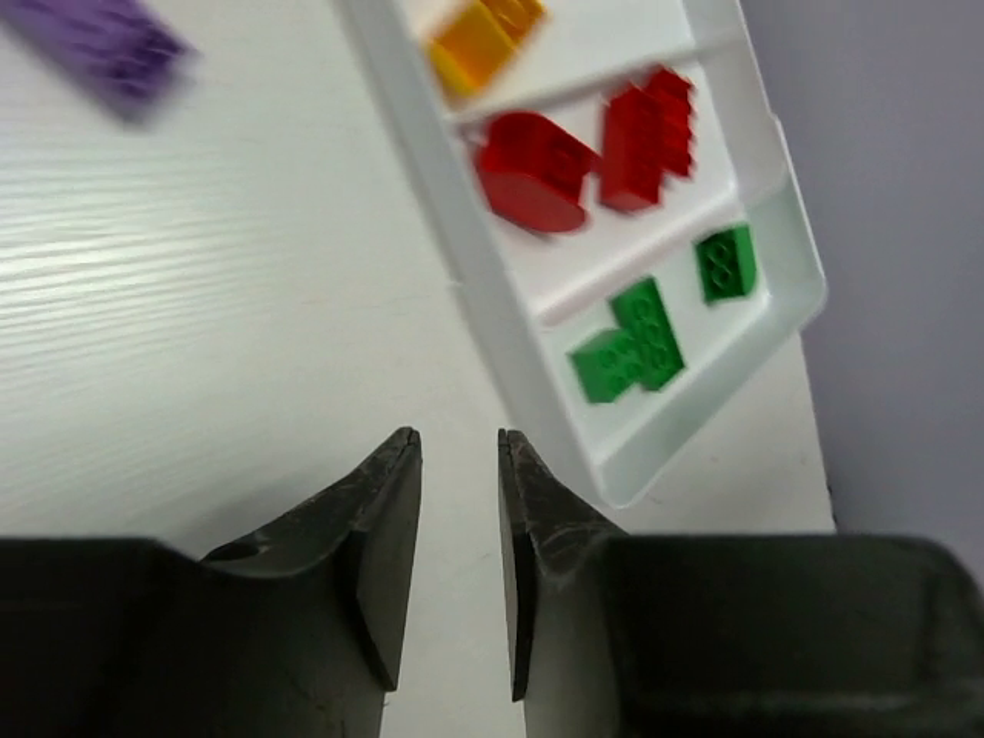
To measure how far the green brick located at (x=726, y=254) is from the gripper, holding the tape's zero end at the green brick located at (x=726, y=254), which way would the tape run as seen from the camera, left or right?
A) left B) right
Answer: A
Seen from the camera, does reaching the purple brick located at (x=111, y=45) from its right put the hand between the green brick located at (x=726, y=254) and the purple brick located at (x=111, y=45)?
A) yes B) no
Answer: A
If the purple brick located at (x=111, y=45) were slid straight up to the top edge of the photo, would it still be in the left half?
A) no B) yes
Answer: B
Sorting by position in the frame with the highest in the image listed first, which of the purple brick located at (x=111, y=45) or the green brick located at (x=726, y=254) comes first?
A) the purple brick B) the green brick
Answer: A
